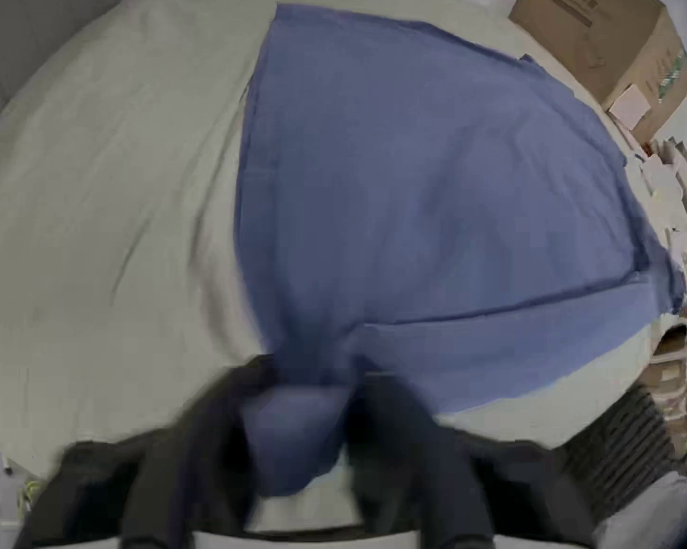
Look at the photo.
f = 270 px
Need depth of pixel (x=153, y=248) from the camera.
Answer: 12.3cm.
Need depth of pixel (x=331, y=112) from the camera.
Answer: 17.6cm.
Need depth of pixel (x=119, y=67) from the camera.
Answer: 16.9cm.
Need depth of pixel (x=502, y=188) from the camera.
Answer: 18.1cm.
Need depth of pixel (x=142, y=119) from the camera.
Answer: 14.9cm.
